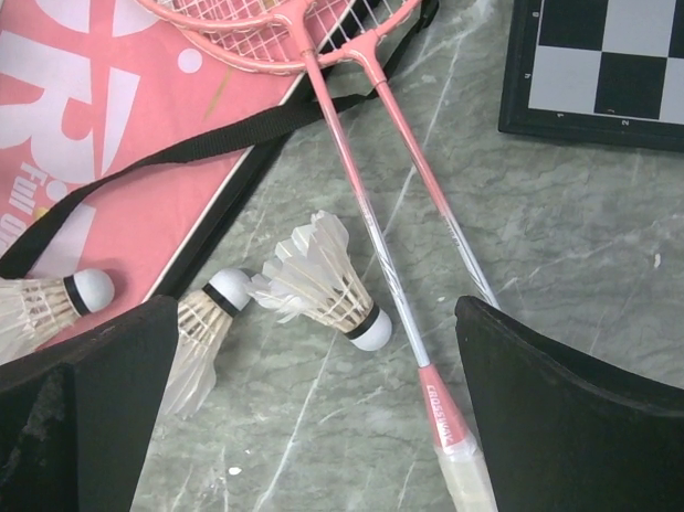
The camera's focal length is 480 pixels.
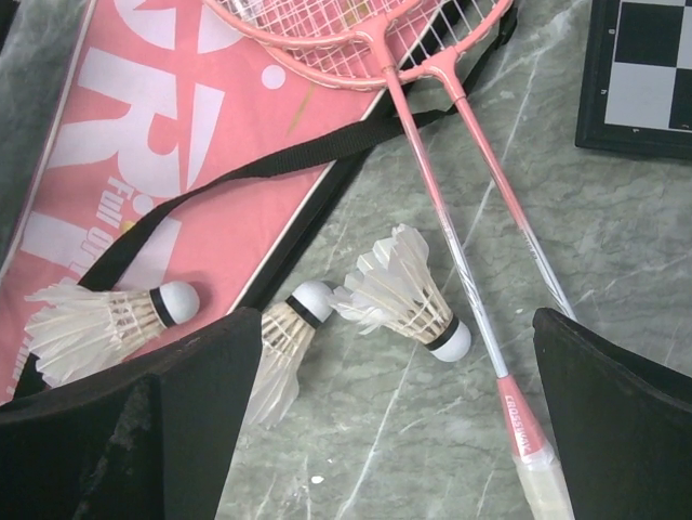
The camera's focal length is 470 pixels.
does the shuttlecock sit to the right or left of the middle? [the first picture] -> Left.
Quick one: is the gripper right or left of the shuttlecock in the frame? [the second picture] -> Right.
